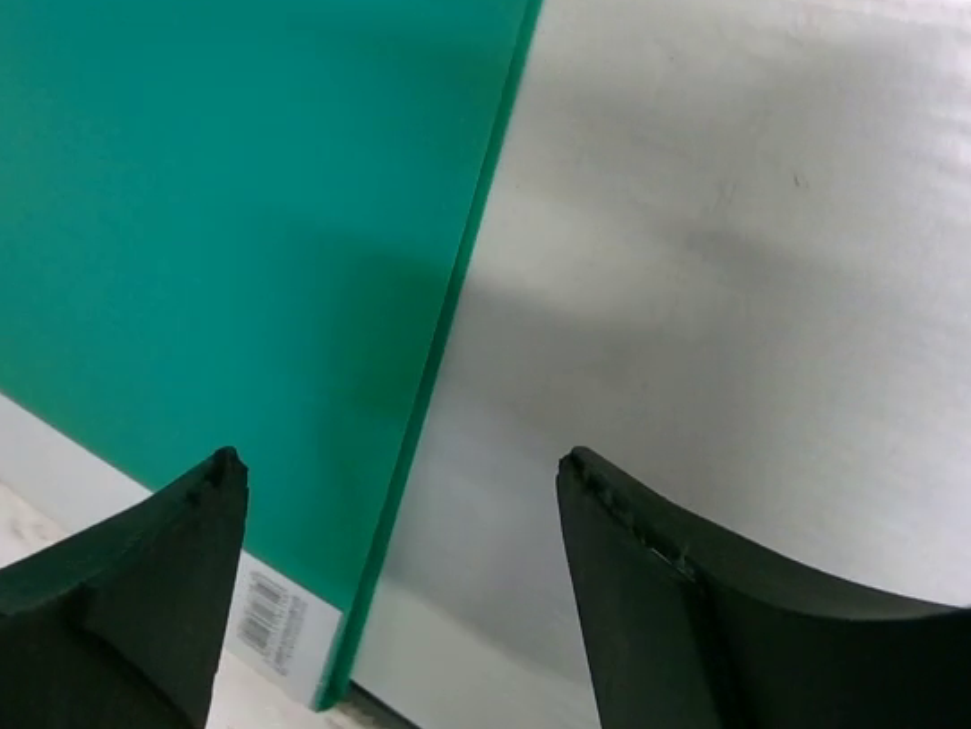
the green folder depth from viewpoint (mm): 196
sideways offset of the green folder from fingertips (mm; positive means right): -67
